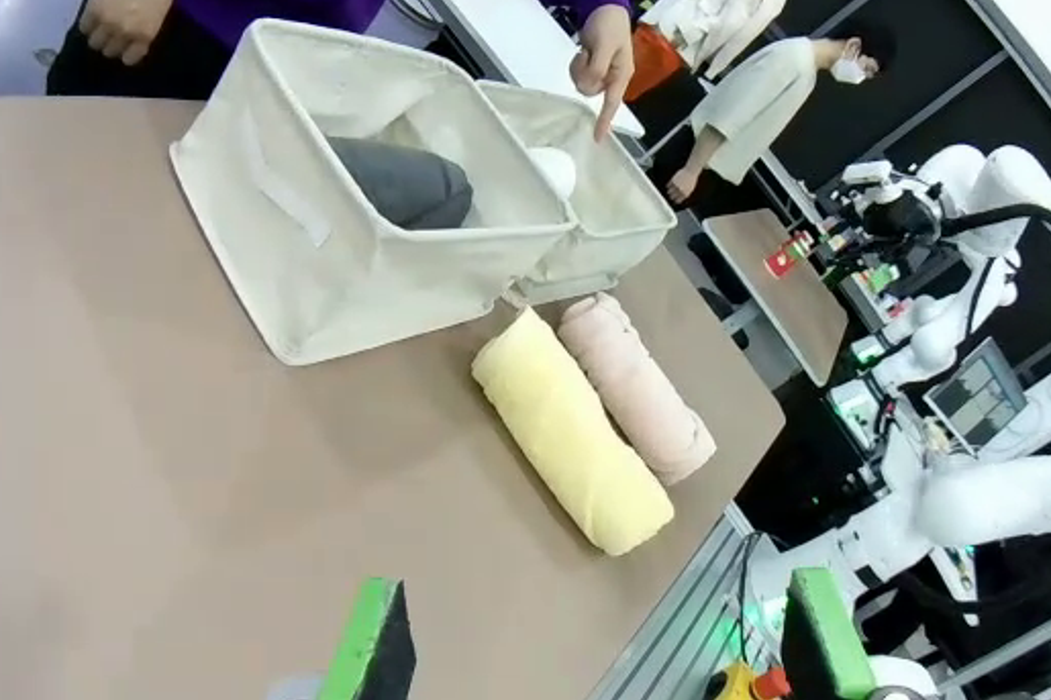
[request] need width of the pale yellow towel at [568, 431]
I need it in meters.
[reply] 0.075 m
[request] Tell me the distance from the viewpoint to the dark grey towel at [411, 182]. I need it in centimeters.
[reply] 60.5 cm
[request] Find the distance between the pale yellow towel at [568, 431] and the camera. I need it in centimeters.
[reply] 60.5 cm
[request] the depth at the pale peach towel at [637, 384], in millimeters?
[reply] 754 mm
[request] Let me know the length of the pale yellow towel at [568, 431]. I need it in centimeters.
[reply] 20.6 cm
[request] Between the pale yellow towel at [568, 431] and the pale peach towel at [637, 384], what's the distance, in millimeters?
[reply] 168 mm
